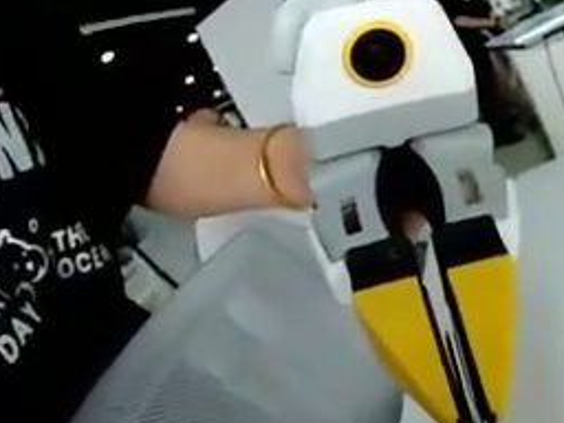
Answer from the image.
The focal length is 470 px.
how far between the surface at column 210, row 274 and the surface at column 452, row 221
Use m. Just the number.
0.239

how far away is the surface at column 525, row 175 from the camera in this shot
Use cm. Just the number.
53.1

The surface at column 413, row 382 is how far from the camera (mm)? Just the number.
112

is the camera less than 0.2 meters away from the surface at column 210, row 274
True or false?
False

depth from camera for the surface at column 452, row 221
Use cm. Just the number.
15.2

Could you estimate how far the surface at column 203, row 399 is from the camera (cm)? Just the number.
27.9

